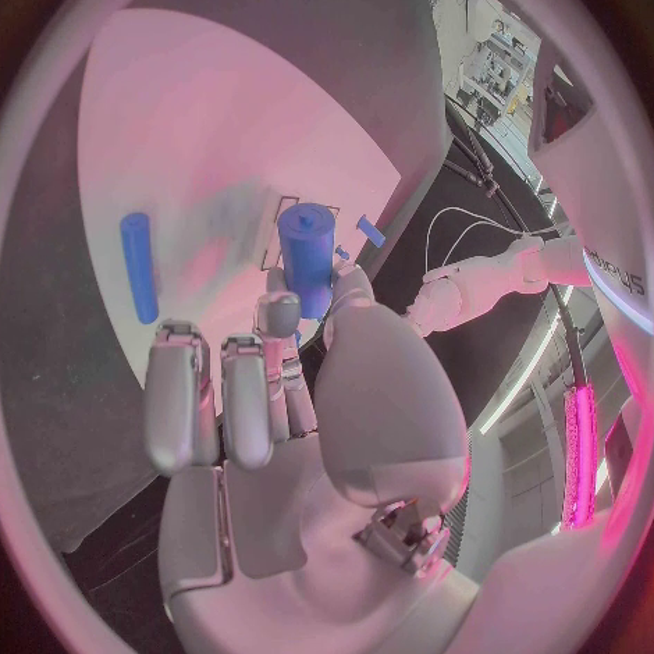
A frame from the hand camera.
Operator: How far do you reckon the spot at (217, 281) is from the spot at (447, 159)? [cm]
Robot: 81.0 cm or so.
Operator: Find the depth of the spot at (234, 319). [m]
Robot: Roughly 0.178 m.
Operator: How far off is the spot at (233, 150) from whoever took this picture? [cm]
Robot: The depth is 7.7 cm.
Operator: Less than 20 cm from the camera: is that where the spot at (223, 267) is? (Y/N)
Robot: Y
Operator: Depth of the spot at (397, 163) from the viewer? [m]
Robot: The camera is 0.242 m from the spot at (397, 163).
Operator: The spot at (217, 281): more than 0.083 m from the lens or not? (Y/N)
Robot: Y
